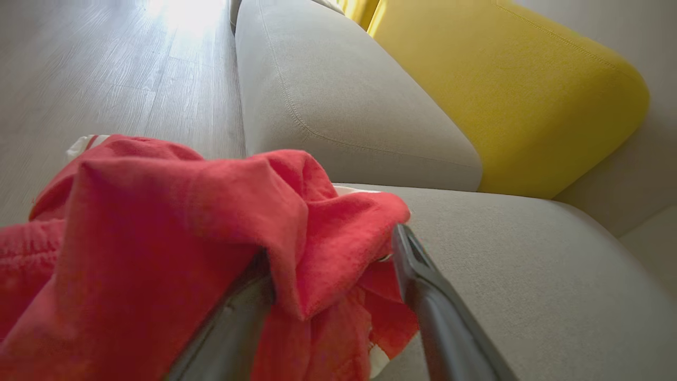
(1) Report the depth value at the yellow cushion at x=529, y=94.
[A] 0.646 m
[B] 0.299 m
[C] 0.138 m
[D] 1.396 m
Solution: [A]
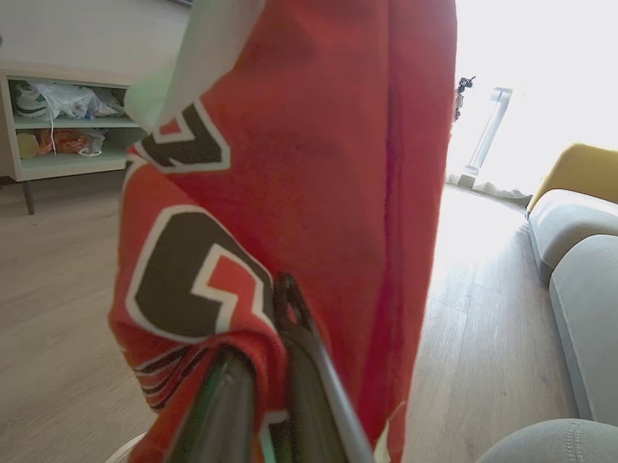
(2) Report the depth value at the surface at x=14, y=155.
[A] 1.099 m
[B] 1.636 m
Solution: [A]
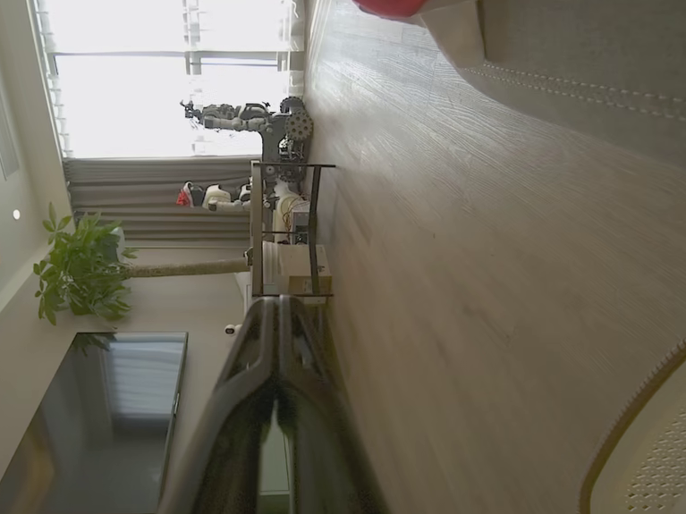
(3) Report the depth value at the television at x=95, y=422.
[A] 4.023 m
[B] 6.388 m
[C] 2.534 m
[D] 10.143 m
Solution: [C]
